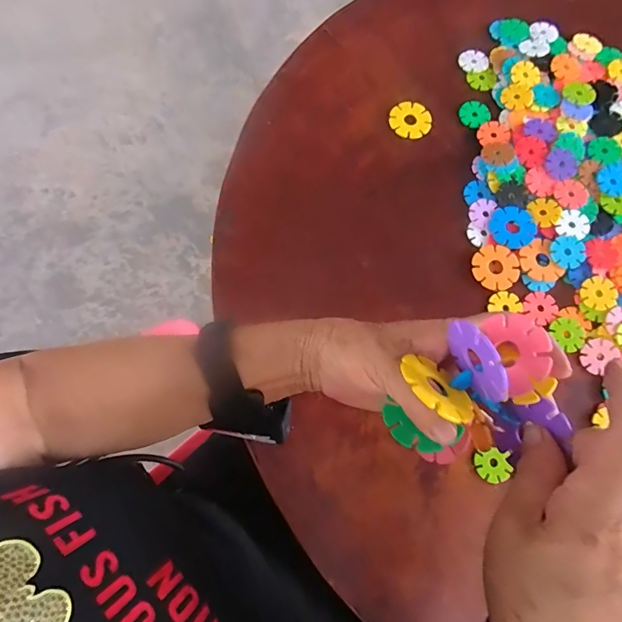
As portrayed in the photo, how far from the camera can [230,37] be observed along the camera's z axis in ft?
3.840

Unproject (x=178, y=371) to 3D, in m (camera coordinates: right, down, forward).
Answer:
(-0.084, 0.038, 0.258)

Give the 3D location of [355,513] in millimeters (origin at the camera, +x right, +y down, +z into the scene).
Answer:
(36, 164, 329)

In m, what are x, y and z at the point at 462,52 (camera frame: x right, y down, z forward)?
(0.166, -0.283, 0.448)

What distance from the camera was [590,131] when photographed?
41.8 cm

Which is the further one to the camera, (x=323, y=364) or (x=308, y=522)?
(x=308, y=522)

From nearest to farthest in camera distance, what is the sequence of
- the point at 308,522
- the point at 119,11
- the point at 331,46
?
1. the point at 308,522
2. the point at 331,46
3. the point at 119,11

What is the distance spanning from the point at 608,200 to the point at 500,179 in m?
0.105

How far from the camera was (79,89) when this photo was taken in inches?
41.76

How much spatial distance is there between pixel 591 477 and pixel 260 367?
0.177 metres

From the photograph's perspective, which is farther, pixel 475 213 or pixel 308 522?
pixel 475 213

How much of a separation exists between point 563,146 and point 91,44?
1212 mm

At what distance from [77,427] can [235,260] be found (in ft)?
0.625

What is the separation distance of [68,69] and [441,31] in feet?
3.430

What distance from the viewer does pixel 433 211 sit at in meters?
0.403

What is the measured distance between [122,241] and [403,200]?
77.1cm

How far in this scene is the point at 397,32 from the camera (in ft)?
1.506

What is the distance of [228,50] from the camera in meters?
1.171

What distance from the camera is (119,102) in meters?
1.068

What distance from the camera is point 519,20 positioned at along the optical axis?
458 mm

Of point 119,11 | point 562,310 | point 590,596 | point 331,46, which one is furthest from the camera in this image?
point 119,11

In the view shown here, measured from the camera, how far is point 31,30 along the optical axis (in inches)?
42.62

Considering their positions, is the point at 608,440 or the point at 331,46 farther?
the point at 331,46
